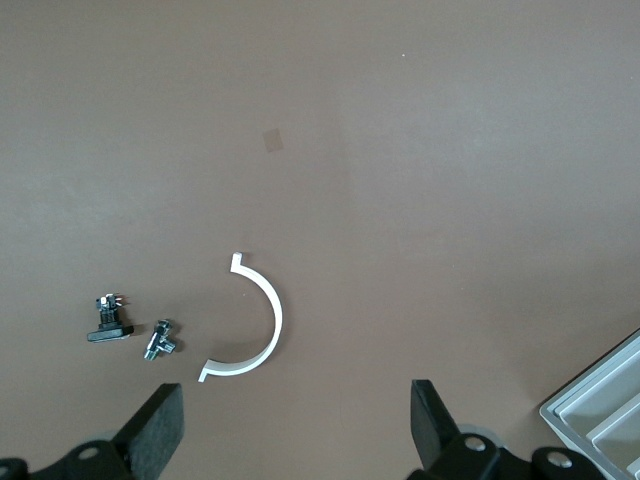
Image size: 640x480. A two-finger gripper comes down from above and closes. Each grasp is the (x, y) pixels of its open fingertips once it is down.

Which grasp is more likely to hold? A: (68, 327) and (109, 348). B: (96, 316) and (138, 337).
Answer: B

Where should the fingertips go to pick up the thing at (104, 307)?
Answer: [[88, 343], [129, 309]]

